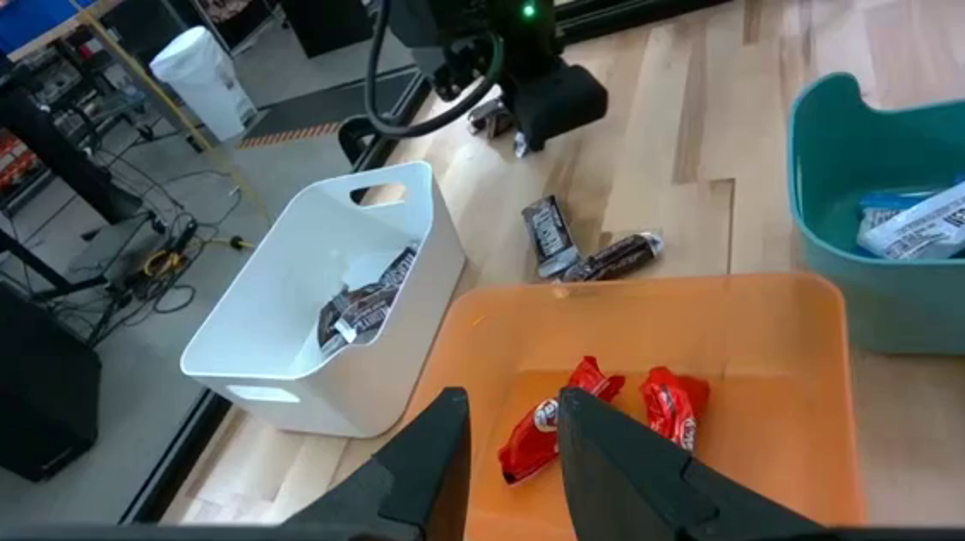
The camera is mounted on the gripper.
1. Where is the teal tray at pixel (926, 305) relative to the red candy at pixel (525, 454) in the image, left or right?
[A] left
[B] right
[B] right
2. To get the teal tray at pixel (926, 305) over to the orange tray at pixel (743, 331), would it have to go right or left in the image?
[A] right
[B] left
[B] left
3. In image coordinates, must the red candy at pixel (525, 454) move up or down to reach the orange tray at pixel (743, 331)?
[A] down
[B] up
[B] up
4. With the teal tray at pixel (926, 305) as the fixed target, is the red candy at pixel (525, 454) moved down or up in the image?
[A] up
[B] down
[A] up
